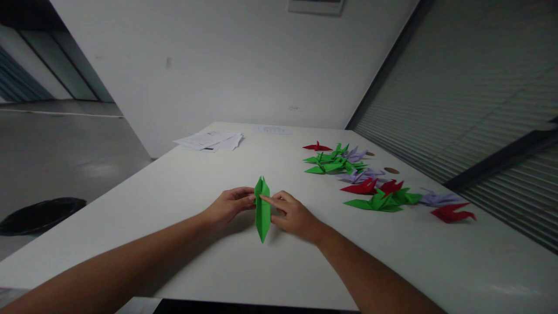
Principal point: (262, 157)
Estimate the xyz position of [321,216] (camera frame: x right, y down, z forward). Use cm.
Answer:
(16.8, 22.5, 39.4)

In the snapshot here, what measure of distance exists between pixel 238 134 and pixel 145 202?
594 millimetres

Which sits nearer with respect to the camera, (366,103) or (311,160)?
(311,160)

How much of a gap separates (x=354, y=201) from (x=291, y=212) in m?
0.281

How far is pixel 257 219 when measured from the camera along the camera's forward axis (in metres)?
0.303

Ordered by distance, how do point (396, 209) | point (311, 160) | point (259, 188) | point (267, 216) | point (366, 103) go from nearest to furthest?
point (267, 216), point (259, 188), point (396, 209), point (311, 160), point (366, 103)

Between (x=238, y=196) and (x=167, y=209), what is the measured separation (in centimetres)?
36.4

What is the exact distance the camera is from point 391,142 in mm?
808

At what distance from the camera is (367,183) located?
46.0 cm

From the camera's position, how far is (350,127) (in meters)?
1.158

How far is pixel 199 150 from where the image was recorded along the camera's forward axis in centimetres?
66.7

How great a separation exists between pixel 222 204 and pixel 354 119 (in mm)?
1282

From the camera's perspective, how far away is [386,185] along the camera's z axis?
1.552 feet

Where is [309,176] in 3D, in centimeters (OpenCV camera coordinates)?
(18.2, 9.8, 53.9)

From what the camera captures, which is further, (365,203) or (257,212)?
(365,203)

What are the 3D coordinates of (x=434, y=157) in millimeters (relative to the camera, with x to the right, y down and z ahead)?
(780, 5, 628)

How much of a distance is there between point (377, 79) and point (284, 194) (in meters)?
1.254

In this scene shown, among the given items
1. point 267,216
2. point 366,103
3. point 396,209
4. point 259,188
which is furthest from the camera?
point 366,103

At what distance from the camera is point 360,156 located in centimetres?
67.3

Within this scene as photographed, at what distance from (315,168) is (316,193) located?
0.152m

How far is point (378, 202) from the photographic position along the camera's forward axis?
0.404 meters

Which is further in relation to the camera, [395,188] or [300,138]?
[300,138]

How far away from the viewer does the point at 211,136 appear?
828mm
